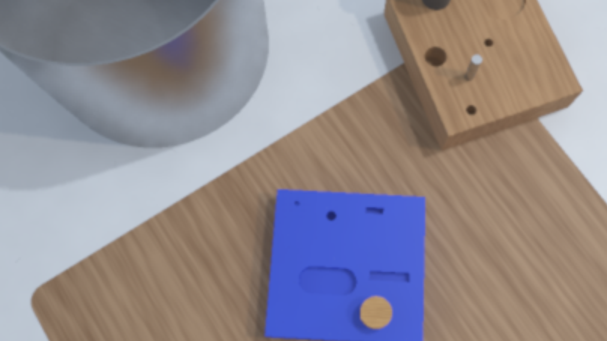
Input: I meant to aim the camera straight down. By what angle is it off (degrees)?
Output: 19
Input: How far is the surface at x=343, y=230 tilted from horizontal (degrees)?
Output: 0
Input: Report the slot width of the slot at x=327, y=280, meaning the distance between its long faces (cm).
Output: 2
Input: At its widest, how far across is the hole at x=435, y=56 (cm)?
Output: 2
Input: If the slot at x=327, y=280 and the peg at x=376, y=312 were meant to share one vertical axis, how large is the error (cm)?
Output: 4
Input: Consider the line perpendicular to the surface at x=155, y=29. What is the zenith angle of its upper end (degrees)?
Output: 0
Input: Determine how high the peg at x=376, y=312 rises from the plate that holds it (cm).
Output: 1
